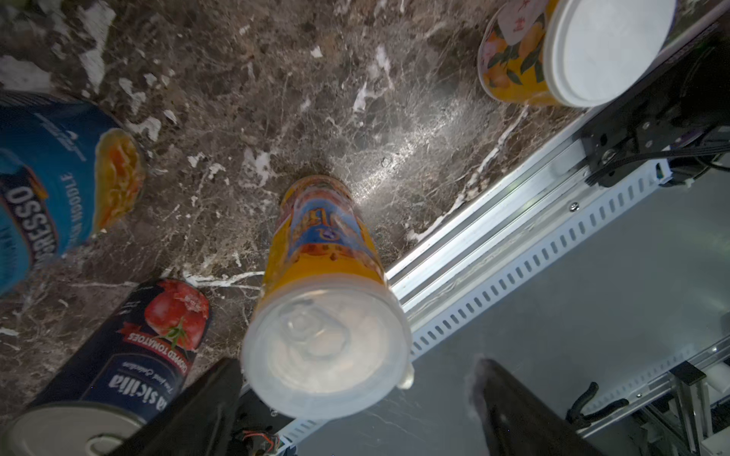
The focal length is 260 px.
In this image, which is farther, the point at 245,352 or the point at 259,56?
the point at 259,56

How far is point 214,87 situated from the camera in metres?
0.18

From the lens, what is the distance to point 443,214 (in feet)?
0.81

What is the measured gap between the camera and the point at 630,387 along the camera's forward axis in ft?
1.46

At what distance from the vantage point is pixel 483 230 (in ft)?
0.86

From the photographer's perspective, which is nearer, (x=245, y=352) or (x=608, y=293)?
(x=245, y=352)

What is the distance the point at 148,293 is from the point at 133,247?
0.04 meters

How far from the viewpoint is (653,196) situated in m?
0.28

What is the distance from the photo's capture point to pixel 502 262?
0.924ft

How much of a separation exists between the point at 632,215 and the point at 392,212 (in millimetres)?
279

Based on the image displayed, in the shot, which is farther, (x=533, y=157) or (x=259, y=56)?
(x=533, y=157)

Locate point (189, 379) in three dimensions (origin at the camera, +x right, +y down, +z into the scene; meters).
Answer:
(-0.184, 0.157, 0.281)

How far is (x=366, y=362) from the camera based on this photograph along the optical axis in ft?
0.34

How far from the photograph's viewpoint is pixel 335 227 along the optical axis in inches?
5.07

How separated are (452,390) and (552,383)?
175 millimetres

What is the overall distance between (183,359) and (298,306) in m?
0.17

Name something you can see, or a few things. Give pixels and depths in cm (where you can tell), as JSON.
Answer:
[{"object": "worktop", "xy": [316, 99], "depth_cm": 18.9}, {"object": "orange clear-lidded can", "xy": [324, 244]}]

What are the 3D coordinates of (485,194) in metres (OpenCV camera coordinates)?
(0.124, -0.029, 0.245)
